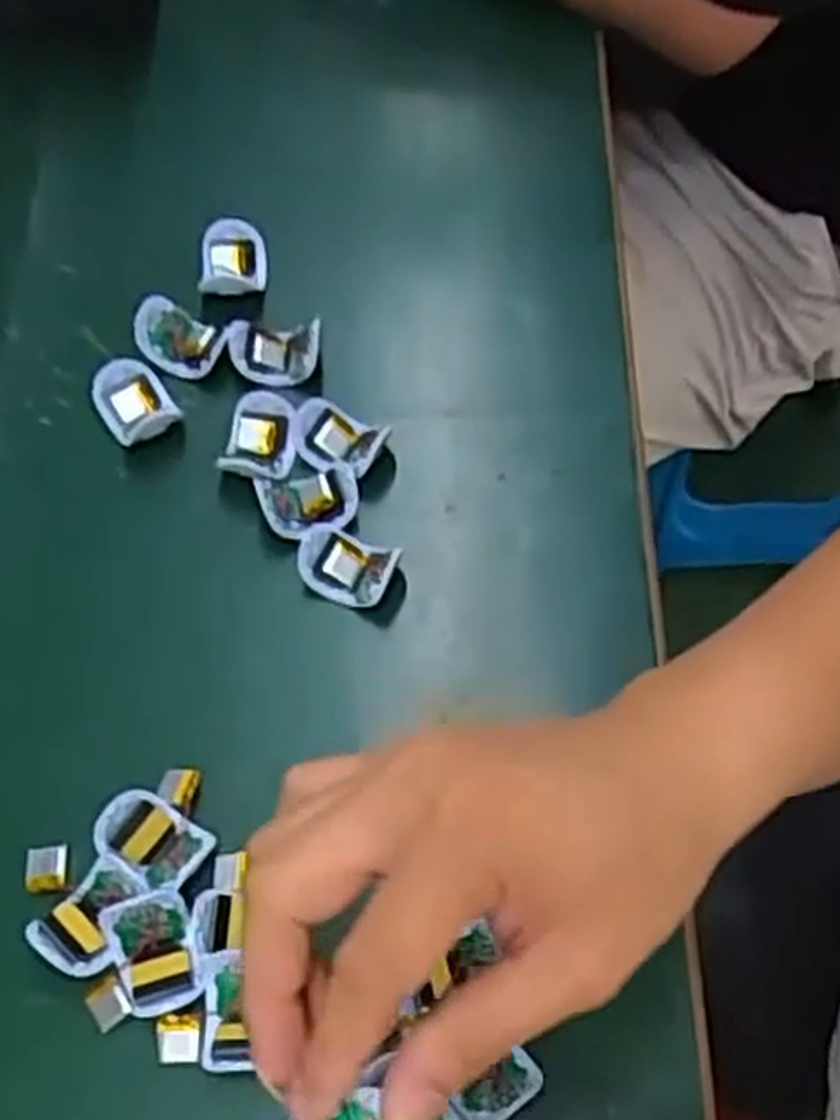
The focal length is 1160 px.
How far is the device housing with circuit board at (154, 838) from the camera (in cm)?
44.1
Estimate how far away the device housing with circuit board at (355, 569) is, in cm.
50.2
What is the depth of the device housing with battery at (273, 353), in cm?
55.2
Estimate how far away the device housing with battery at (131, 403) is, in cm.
53.7
